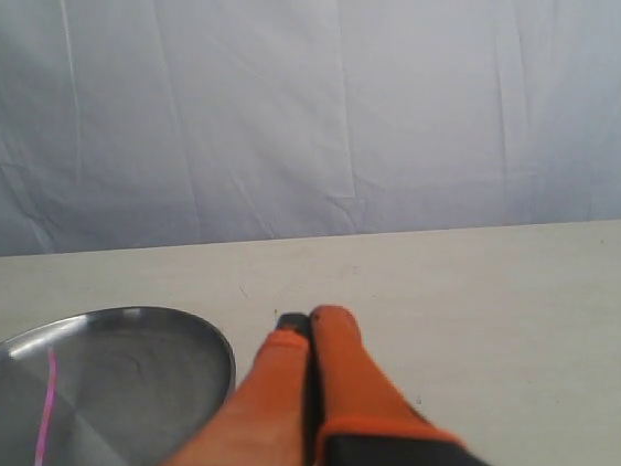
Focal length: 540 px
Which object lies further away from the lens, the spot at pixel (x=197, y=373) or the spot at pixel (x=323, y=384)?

The spot at pixel (x=197, y=373)

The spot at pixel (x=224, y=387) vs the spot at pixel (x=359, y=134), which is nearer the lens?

The spot at pixel (x=224, y=387)

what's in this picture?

An orange and black gripper over a pale tabletop, with a round dark grey metal pan that has a thin pink strip across it on the left, and a light grey sheet hanging behind.

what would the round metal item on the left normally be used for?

It looks like a pan or dish, normally used for cooking or holding food.

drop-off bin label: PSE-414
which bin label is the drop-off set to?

The drop-off is set to PSE-414.

